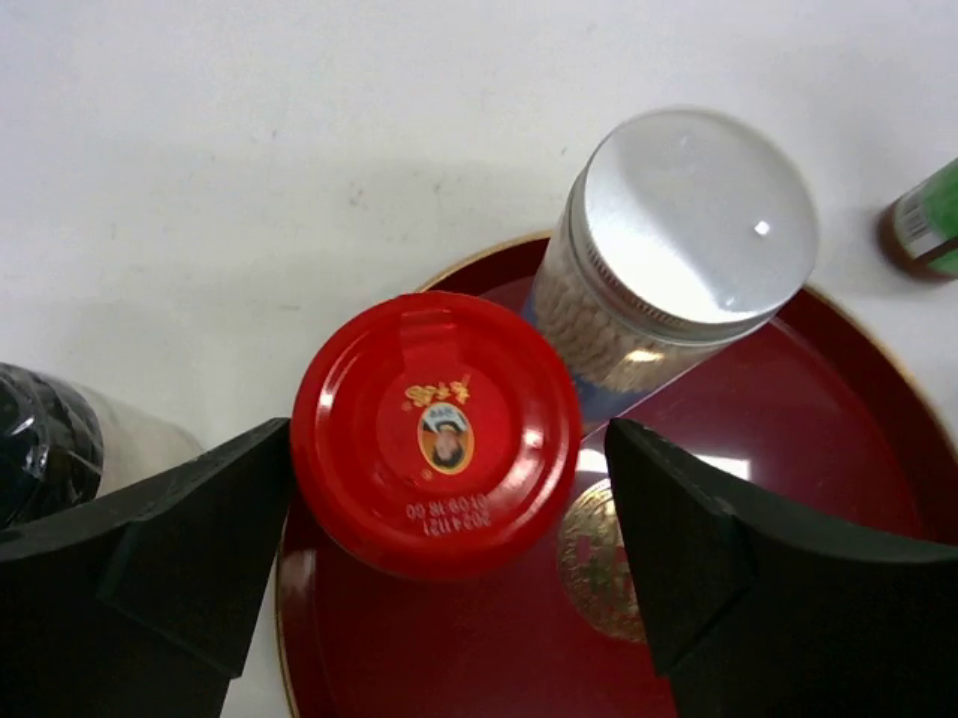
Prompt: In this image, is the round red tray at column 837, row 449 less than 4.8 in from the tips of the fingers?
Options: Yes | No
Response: No

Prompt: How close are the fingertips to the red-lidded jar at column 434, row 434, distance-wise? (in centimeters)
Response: 1.9 cm

